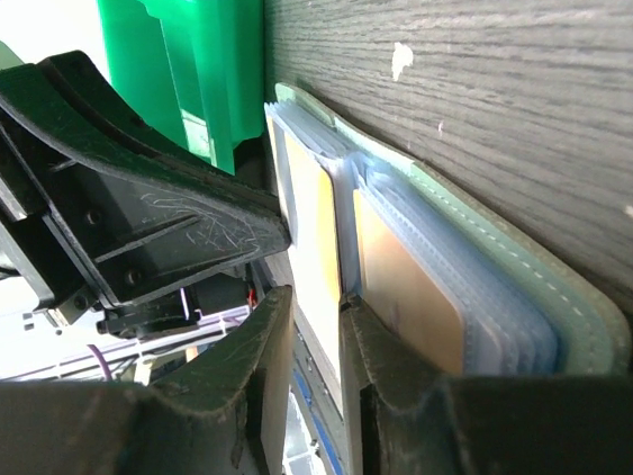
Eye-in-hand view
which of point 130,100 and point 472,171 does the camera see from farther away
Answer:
point 130,100
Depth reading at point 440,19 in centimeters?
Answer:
8.5
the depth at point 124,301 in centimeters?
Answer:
20.0
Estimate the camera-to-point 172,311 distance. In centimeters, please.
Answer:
46.6
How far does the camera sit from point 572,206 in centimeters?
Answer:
6.4
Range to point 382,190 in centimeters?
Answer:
10.9
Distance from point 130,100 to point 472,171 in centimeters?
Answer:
25.1
